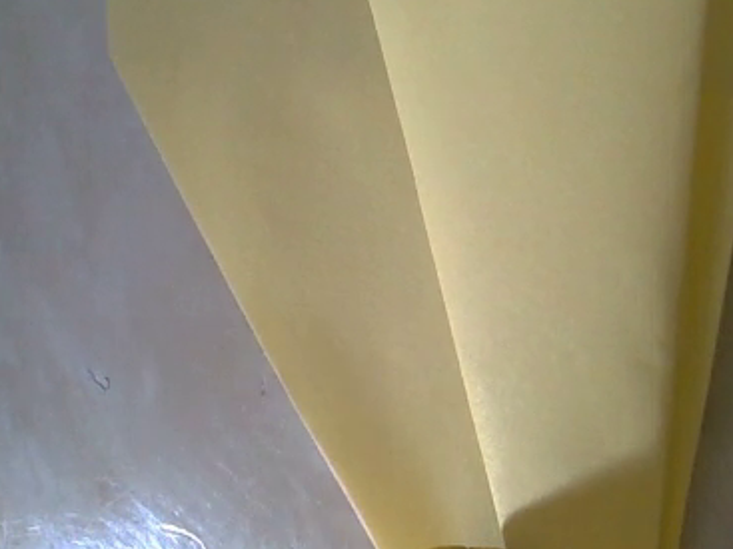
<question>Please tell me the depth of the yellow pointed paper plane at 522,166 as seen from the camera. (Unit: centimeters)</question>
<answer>7.9cm.</answer>
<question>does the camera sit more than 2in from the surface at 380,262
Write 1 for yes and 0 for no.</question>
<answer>1</answer>
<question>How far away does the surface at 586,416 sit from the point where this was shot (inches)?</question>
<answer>3.1in.</answer>
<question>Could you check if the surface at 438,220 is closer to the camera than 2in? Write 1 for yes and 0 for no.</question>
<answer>0</answer>
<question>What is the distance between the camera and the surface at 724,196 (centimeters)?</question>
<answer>6.6cm.</answer>
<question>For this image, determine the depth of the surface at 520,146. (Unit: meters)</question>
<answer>0.079m.</answer>
